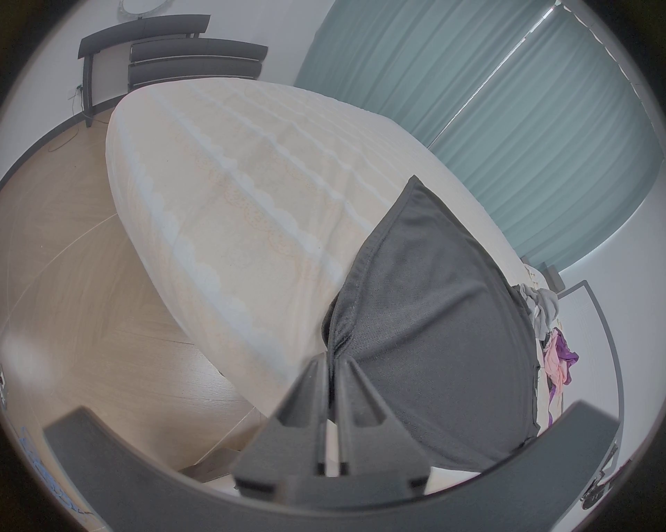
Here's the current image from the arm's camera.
Question: Estimate the camera's range to the spot at (409, 168). Give it in centimeters. Number only.
Answer: 41.0

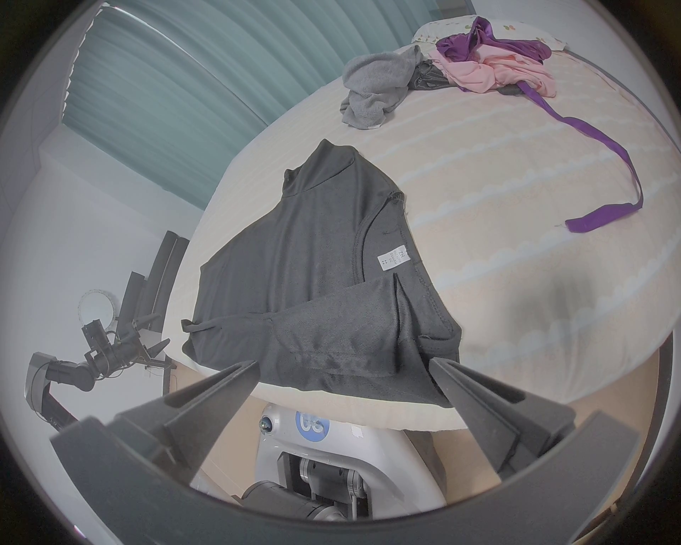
Question: Estimate the camera's range to the spot at (212, 170). Give it in centimeters. Number only.
Answer: 161.3

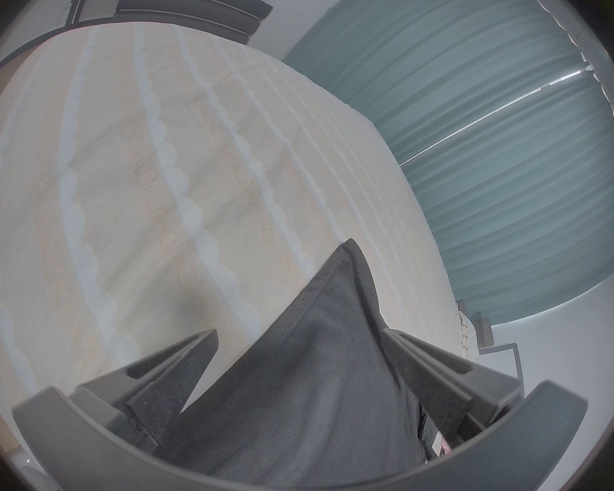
Question: Estimate the camera's range to the spot at (155, 222). Give it in centimeters. Number only.
Answer: 9.4

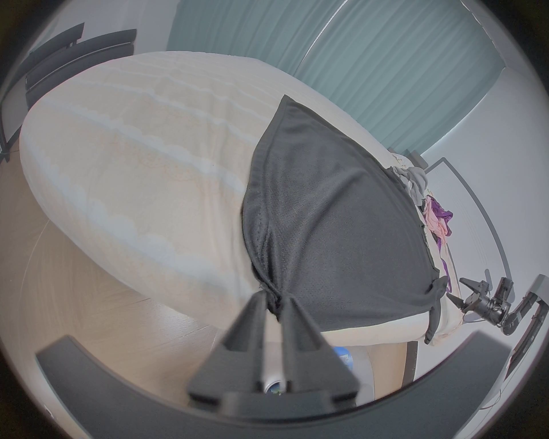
Question: Estimate the camera's range to the spot at (312, 85). Give it in centimeters. Number only.
Answer: 110.1

